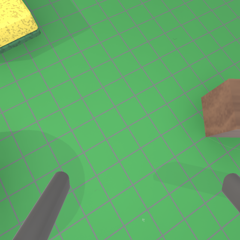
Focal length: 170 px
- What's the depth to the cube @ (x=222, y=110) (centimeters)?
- Depth: 13 centimeters.
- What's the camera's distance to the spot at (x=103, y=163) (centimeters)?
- Roughly 14 centimeters from the viewpoint.
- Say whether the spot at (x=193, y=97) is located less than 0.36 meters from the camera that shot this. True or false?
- True
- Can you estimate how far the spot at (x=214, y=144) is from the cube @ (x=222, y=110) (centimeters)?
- It's about 4 centimeters.
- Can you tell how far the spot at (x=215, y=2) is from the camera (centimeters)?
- The depth is 19 centimeters.
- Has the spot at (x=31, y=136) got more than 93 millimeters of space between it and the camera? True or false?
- True
